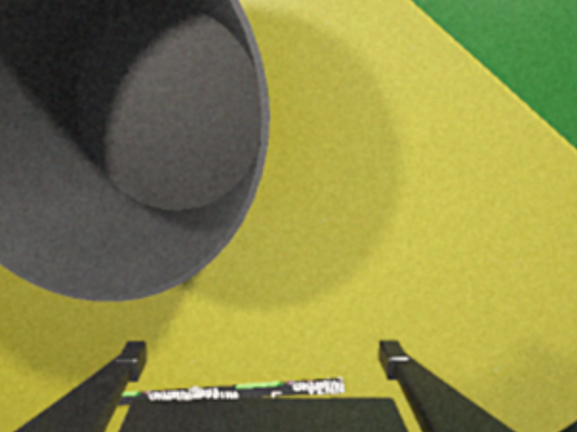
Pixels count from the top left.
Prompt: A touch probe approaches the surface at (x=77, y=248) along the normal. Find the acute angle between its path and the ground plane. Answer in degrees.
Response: Approximately 11 degrees.

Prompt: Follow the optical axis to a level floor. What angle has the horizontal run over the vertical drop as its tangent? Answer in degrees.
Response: Approximately 16 degrees.

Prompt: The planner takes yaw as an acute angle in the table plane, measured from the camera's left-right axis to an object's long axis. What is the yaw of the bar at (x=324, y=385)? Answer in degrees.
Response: Approximately 11 degrees.

